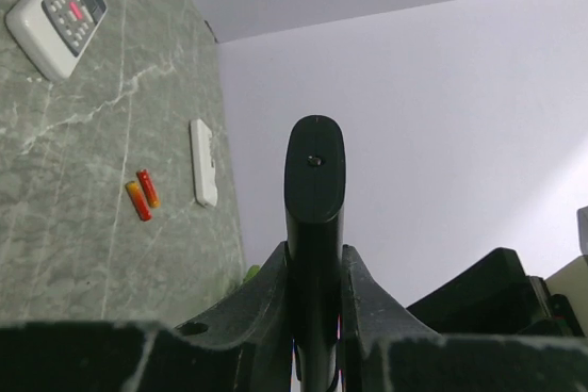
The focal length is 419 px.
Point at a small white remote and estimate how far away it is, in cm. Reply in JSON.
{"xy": [203, 163], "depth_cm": 61.6}
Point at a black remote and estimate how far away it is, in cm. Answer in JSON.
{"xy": [315, 174], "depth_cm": 9.5}
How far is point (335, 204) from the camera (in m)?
0.091
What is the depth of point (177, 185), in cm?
54.3
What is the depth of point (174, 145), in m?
0.560
